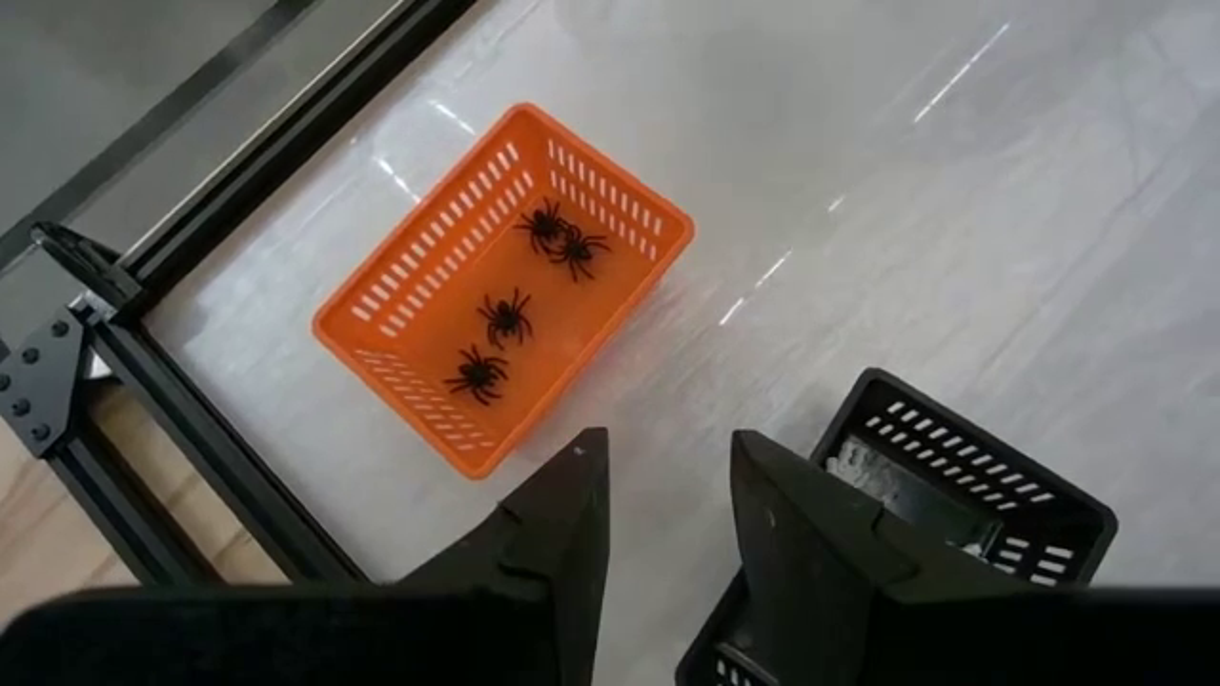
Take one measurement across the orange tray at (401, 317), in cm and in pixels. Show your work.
Physical span ≈ 15.0 cm
Opposite edges: (391, 406), (610, 162)
Span in the image = √((610 − 391)² + (406 − 162)²) = 328 px
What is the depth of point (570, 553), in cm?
6.5
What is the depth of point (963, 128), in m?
0.340
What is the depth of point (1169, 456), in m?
0.292
